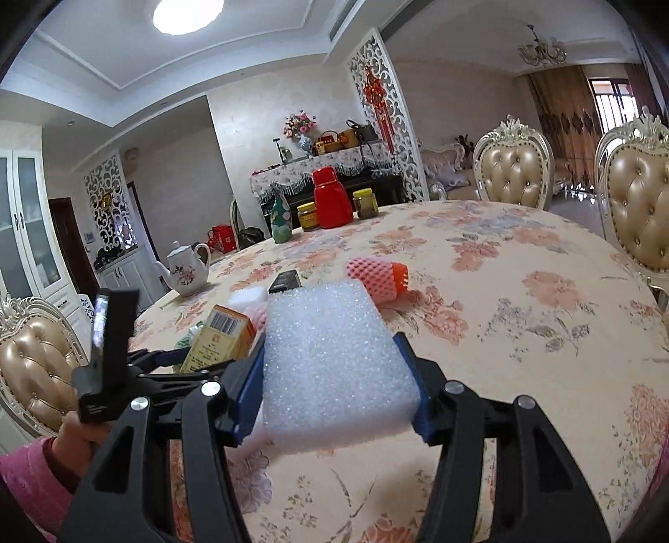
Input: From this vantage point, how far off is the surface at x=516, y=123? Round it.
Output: 89 centimeters
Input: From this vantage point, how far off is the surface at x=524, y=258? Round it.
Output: 37 centimeters
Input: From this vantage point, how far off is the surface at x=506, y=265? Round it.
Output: 37 centimeters
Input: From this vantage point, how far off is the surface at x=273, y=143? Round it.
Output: 264 centimeters
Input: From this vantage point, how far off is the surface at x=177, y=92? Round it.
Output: 190 centimeters
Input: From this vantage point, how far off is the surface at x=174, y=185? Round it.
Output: 335 centimeters
